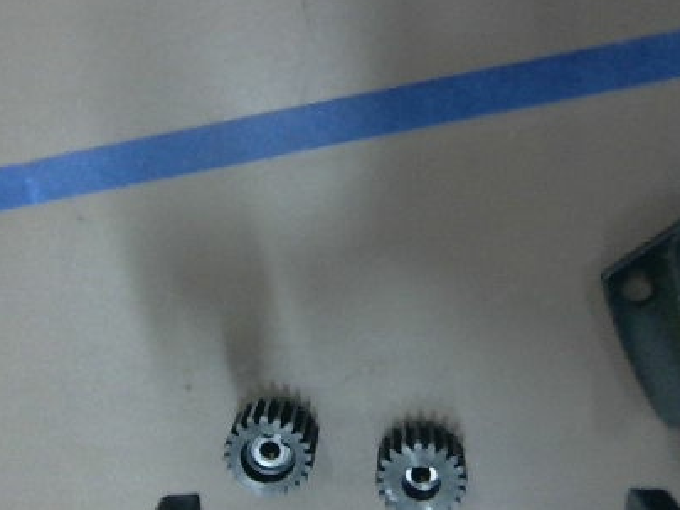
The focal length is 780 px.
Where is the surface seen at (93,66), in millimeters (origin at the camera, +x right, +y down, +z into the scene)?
(-58, -45, 185)

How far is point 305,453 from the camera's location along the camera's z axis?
0.201 m

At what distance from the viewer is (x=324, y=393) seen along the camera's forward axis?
206mm

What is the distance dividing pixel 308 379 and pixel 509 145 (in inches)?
3.10

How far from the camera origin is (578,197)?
18.8 centimetres

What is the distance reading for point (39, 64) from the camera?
0.185 m

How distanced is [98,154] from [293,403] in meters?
0.081

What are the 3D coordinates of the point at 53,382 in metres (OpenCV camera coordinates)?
(-0.075, 0.034, 0.207)

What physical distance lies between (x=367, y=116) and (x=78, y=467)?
0.122 metres

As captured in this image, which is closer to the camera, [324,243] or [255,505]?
[324,243]

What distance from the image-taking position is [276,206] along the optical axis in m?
0.193

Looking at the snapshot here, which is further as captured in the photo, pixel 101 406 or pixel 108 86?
pixel 101 406

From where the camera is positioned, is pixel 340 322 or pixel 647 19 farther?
pixel 340 322

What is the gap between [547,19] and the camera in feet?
0.579

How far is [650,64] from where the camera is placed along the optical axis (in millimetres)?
178

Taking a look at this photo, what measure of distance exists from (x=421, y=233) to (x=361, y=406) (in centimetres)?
5.0

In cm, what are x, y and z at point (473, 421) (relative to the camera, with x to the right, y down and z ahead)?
(3.5, 4.4, 20.7)

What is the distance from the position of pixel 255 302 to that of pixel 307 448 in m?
0.040

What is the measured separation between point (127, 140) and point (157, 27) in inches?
1.10

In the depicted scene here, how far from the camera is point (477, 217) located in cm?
19.1

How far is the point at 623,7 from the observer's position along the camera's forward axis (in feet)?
0.573
